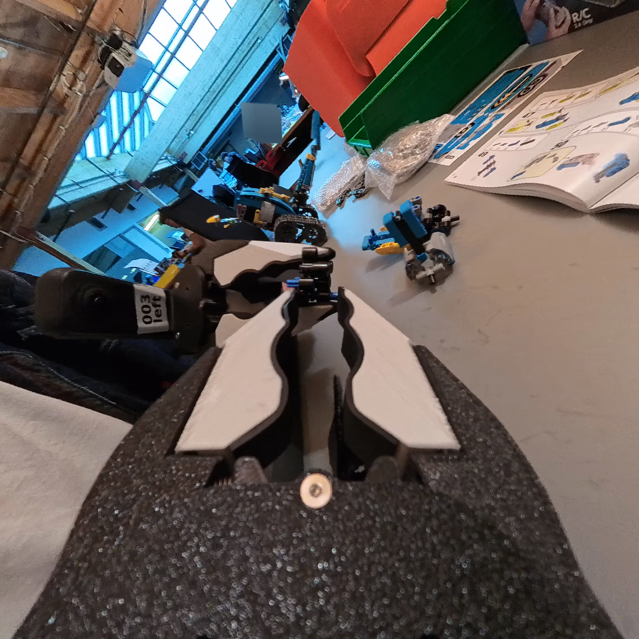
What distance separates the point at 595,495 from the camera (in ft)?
0.366

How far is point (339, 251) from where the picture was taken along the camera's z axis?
0.433 metres

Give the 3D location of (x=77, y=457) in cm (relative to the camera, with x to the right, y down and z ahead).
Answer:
(-19.8, 11.2, 21.9)

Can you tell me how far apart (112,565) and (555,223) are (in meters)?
0.283

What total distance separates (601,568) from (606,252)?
0.164m

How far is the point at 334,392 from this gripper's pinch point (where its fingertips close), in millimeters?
130

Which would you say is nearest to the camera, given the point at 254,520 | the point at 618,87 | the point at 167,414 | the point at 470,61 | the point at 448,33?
the point at 254,520

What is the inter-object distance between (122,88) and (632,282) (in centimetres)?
539.3

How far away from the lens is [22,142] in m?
3.952

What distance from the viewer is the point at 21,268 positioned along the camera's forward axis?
4569 mm

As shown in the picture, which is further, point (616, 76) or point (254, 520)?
point (616, 76)

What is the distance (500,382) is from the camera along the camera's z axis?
0.529ft

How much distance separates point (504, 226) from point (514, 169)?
0.072 m

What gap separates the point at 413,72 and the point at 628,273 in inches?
17.64

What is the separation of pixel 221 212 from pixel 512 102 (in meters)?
1.360

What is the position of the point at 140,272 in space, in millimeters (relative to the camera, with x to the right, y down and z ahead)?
(-2682, -701, 4019)

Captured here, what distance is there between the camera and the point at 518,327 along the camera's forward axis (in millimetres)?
173

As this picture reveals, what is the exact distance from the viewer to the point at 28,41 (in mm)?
3172

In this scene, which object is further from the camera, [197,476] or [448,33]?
[448,33]

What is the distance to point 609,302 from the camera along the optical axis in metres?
0.147

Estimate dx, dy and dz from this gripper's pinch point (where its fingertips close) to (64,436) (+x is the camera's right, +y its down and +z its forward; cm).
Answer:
(-20.9, 11.1, 6.8)

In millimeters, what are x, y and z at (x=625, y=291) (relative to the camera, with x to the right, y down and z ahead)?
(166, -15, 146)

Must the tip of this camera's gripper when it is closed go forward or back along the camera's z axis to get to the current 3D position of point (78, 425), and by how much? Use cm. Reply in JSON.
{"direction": "forward", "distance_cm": 7.7}

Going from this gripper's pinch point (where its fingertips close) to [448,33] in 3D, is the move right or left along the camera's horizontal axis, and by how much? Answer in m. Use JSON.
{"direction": "right", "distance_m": 0.192}

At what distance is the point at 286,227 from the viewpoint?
1.600 feet

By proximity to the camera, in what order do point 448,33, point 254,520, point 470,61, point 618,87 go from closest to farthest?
1. point 254,520
2. point 618,87
3. point 448,33
4. point 470,61
